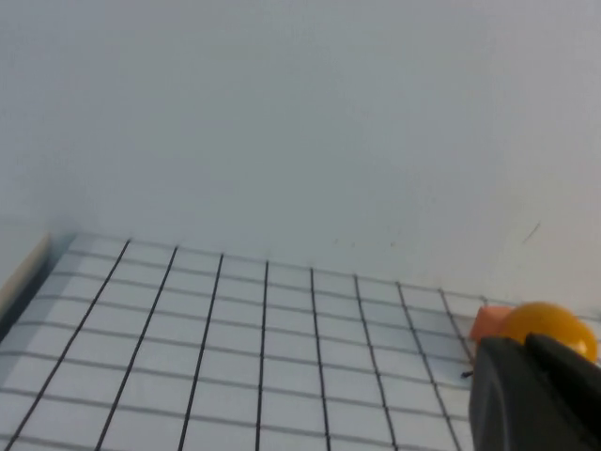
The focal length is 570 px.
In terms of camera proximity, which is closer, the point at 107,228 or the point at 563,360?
the point at 563,360

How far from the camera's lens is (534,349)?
10.2 centimetres

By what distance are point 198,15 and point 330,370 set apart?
0.31 m

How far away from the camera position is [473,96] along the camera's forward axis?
0.51 metres

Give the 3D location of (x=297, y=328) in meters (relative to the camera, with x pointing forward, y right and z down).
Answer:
(0.518, -0.005, 0.088)

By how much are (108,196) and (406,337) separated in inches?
12.36

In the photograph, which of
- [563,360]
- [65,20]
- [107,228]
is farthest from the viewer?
[107,228]

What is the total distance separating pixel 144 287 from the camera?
0.53 meters

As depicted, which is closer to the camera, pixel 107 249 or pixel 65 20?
pixel 65 20

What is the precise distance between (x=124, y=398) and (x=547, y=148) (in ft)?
1.39

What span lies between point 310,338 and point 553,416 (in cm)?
43.7

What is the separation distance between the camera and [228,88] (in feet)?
1.63

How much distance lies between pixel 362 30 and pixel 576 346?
30.3cm

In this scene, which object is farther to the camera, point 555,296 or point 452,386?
point 555,296

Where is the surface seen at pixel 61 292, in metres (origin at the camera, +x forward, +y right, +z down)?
(0.496, -0.208, 0.053)

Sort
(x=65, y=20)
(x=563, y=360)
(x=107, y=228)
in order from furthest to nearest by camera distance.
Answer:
(x=107, y=228)
(x=65, y=20)
(x=563, y=360)

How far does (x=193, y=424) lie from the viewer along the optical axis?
0.39m

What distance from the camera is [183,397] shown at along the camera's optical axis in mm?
410

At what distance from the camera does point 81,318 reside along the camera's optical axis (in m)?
0.47

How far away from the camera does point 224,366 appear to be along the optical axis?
1.479 feet

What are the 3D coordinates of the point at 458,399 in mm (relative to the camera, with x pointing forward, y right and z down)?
(473, 128, 139)

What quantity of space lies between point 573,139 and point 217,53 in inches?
13.03

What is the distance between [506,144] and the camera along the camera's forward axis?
1.743ft
